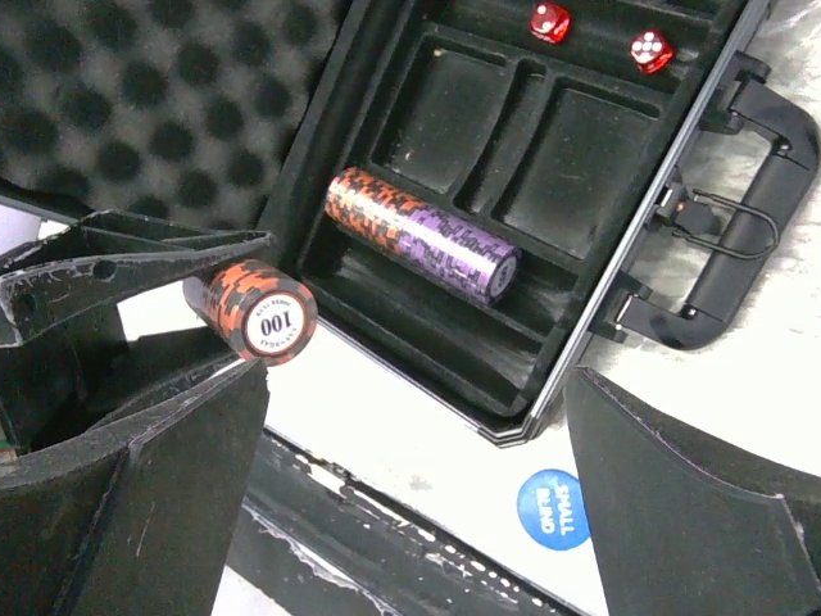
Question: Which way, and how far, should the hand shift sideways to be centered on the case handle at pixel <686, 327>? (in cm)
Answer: 14.0 to the right

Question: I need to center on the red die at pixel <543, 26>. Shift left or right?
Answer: right

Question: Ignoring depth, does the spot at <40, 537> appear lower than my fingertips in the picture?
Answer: yes

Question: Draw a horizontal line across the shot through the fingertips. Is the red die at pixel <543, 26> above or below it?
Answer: above

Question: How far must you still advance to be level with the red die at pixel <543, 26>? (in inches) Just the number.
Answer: 10.6

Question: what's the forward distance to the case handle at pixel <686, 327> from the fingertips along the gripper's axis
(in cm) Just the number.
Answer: 10.0

